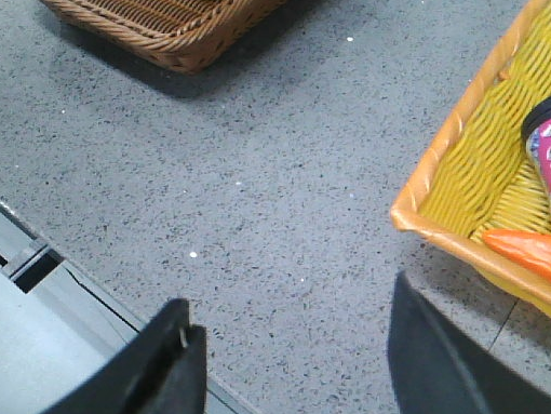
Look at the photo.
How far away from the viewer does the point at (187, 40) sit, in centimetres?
Approximately 37.3 cm.
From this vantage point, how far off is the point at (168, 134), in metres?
Estimated at 0.411 m.
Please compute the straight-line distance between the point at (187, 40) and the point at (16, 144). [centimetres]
That's roughly 16.1 cm.
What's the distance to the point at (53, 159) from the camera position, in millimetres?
I'd say 406 mm.
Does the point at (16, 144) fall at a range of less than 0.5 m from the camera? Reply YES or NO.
YES.
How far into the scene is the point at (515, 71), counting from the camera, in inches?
14.0 in.
